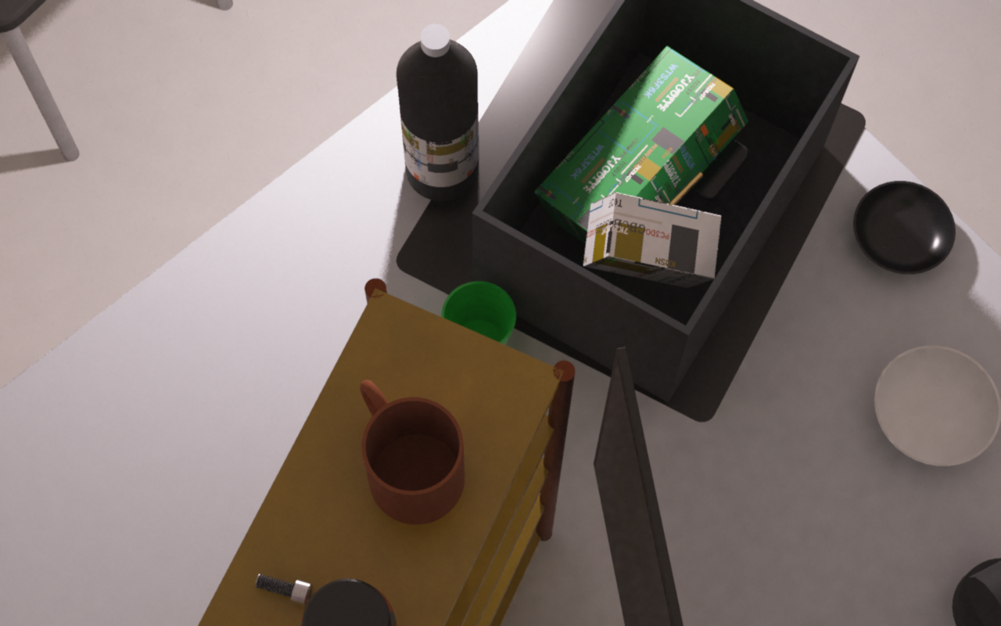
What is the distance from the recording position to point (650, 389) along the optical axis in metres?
2.004

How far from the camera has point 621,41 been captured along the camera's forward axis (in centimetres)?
203.8

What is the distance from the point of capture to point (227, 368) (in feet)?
6.630

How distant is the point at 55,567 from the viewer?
6.354ft

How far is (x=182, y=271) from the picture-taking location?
2.063m

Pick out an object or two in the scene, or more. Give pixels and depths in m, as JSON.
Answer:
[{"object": "cup", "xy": [482, 310], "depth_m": 2.020}, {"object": "bolt", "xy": [286, 588], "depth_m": 1.363}]

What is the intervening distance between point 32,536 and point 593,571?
619 millimetres

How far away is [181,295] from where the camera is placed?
2.052 m

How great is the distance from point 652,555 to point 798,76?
74.2 centimetres

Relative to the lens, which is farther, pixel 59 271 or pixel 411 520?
pixel 59 271

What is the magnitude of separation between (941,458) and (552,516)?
0.455 metres

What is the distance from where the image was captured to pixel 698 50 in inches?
82.02

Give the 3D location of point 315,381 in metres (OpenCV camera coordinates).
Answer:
(-0.211, 0.078, 2.016)

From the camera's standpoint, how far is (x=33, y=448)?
1985 mm

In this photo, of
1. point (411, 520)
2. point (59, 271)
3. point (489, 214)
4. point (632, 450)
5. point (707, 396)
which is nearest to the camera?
point (411, 520)

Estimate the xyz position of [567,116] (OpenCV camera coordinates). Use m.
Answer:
(0.075, -0.221, 1.986)

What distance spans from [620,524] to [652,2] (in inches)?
26.73

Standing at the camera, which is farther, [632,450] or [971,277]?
[971,277]
